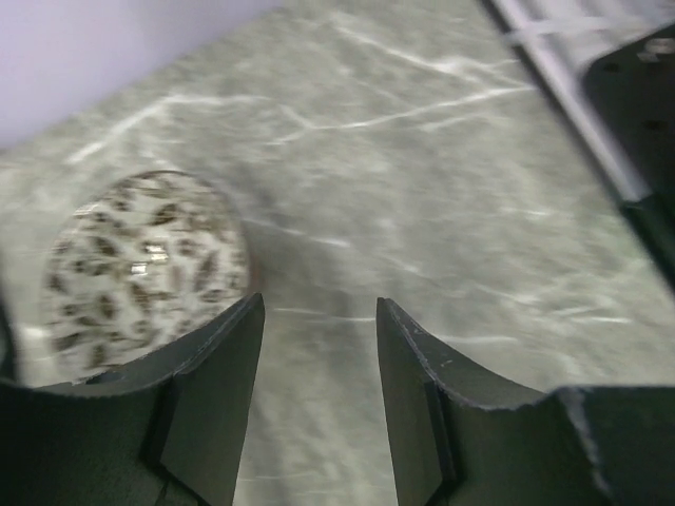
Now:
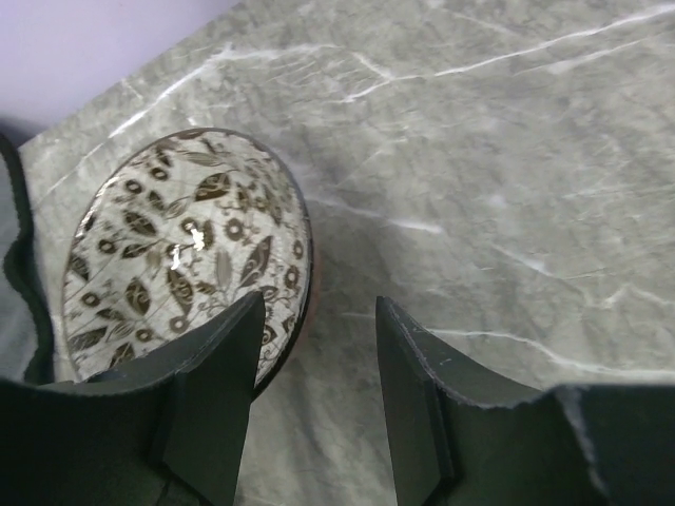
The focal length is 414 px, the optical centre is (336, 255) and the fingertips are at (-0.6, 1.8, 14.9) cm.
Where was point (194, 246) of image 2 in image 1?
[152, 262]
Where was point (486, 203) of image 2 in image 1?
[380, 225]
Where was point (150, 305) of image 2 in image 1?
[119, 312]
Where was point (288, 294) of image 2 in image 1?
[232, 295]
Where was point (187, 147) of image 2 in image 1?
[146, 185]
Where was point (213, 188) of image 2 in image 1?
[168, 215]
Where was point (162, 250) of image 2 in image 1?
[125, 267]
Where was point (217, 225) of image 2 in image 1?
[171, 244]
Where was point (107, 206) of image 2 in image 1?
[78, 233]
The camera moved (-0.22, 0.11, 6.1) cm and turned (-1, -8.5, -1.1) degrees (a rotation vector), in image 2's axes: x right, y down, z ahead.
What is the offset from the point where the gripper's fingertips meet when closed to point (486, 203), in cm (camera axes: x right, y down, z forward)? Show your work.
Match in image 1: (380, 225)
Lens distortion: small
Corrected for the turn = (380, 225) rotated by (1, 8.5, 1.1) degrees = (444, 218)
Disparity in x = 444 - 486 = -42 px
Pixels from centre = 444 - 336 = 108 px
Depth = (focal length * move right - pixels from centre * move ahead) / disparity = (414 * (-0.22) - 108 * 6.1) / (-42) = (-91.08 - 658.8) / (-42) = -749.88 / (-42) = 17.9 cm
Right of the camera = (x - centre x) * depth / focal length = (486 - 336) * 17.9 / 414 = 6.5 cm
Down from the camera = (y - centre y) * depth / focal length = (203 - 255) * 17.9 / 414 = -2.2 cm
From the fingertips = (right, down, depth) - fingertips = (6.5, -2.2, 17.9) - (-0.6, 1.8, 14.9) = (7.1, -4.0, 3.0) cm
Would the fingertips close on that exact spot? no
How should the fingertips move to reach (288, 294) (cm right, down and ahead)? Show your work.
Match in image 1: (232, 295)
Lens distortion: small
Corrected for the turn = (232, 295) rotated by (1, 8.5, 1.1) degrees = (295, 285)
Disparity in y = 285 - 294 = -9 px, too small to triangulate
Depth: about 18.6 cm
Right of the camera = (x - centre x) * depth / focal length = (288 - 336) * 18.6 / 414 = -2.2 cm
Down from the camera = (y - centre y) * depth / focal length = (294 - 255) * 18.6 / 414 = 1.8 cm
From the fingertips = (right, down, depth) - fingertips = (-2.2, 1.8, 18.6) - (-0.6, 1.8, 14.9) = (-1.6, 0.0, 3.7) cm
Would the fingertips close on that exact spot? no
